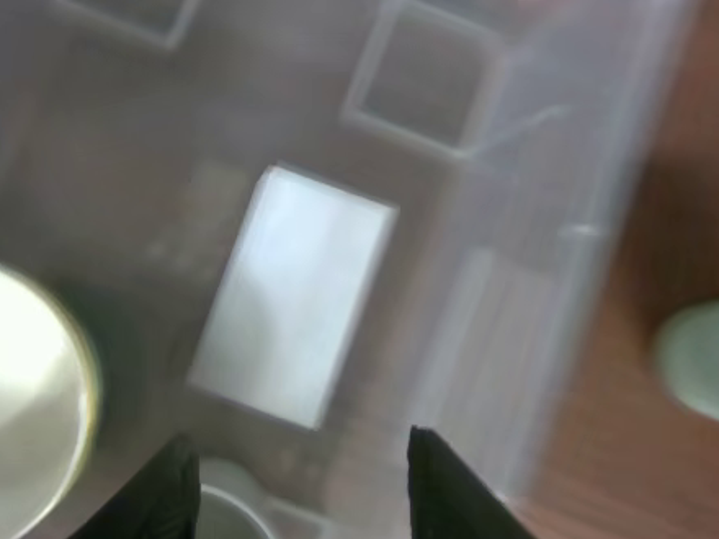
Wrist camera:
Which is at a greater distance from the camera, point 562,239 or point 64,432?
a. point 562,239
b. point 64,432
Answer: a.
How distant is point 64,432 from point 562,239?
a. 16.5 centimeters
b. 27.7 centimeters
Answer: b.
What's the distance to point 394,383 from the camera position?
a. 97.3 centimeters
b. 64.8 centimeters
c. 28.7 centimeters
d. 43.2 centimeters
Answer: c.
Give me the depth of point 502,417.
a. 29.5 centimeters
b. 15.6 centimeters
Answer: a.
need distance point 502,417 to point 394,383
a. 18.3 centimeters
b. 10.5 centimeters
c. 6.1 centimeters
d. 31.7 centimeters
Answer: c.
